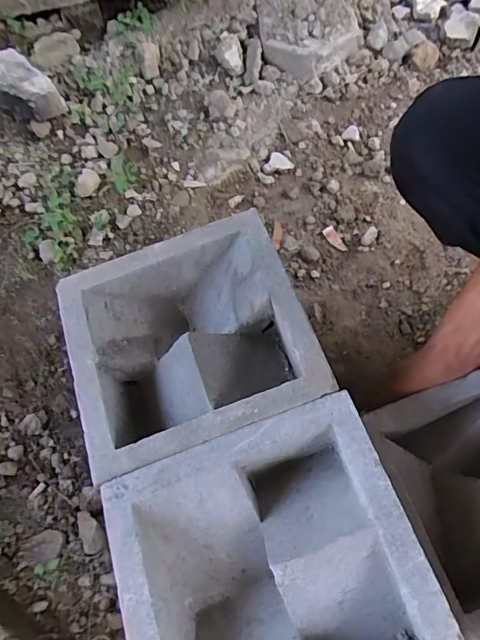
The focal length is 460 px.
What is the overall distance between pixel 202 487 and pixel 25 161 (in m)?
0.84

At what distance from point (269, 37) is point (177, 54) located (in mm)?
192

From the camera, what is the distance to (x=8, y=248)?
0.86 m

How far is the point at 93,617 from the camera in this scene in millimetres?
550

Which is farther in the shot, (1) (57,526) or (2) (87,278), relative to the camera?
(1) (57,526)

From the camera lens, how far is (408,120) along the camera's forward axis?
0.44 m

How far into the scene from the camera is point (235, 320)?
1.371ft

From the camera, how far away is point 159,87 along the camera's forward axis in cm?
99.3

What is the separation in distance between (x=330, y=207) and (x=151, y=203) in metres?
0.33

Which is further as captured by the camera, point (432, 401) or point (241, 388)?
point (432, 401)

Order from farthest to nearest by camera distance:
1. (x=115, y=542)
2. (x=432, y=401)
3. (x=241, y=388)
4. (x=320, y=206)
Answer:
(x=320, y=206) > (x=432, y=401) > (x=241, y=388) > (x=115, y=542)

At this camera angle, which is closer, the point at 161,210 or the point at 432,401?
the point at 432,401

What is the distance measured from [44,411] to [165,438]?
42.8 centimetres

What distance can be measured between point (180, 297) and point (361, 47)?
0.82 meters

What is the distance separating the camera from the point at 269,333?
441 millimetres

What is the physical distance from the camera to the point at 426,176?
440 mm

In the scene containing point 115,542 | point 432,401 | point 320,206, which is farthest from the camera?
point 320,206

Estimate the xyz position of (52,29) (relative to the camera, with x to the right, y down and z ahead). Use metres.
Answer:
(-0.371, -0.580, 1.004)

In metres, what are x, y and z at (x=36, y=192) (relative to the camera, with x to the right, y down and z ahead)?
(-0.374, -0.234, 0.913)

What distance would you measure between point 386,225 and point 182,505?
64.1 centimetres

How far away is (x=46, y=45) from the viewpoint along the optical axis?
995 mm

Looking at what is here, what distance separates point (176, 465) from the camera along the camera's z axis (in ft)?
1.11

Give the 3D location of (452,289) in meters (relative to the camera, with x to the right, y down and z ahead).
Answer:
(0.342, -0.046, 0.713)
